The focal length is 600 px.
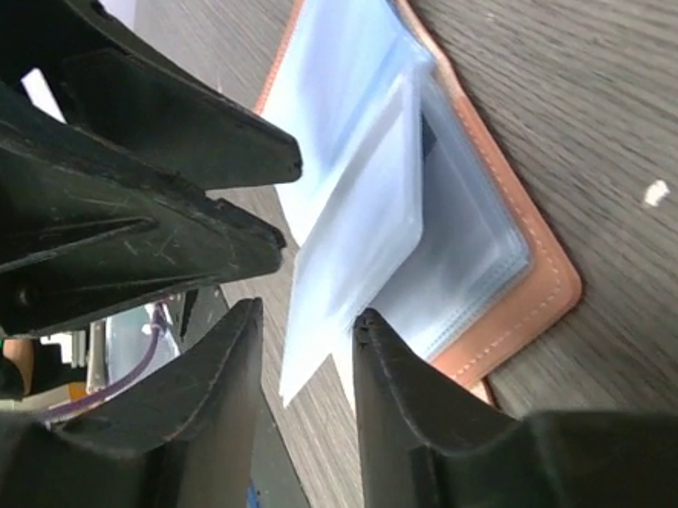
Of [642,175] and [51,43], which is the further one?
[51,43]

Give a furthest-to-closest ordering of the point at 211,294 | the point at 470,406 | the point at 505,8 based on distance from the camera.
the point at 211,294 > the point at 505,8 > the point at 470,406

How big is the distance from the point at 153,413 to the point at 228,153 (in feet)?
0.445

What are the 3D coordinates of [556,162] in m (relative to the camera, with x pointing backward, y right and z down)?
(-0.129, 0.046, -0.020)

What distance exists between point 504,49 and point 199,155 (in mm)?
107

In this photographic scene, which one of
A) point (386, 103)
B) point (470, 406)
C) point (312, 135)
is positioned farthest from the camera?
point (312, 135)

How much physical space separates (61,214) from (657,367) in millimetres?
140

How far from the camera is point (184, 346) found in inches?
17.00

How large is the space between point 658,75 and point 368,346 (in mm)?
71

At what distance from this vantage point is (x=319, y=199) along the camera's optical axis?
0.221 meters

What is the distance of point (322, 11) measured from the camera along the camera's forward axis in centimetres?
20.9

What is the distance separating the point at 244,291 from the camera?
0.319 metres

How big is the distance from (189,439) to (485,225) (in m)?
0.099

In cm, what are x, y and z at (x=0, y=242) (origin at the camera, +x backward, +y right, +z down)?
(-15.4, -8.9, -0.3)

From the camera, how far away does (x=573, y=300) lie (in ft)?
0.408

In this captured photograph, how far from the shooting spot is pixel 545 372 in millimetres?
135

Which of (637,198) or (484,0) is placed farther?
(484,0)

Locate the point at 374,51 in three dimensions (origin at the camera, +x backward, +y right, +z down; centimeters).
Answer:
(-18.1, 1.1, -6.1)

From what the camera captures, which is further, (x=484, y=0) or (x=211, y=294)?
(x=211, y=294)

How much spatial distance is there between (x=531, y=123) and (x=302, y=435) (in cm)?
17.3

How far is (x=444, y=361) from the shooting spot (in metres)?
0.160

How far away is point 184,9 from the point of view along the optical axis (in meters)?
0.407

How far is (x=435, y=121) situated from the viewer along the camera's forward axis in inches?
6.23
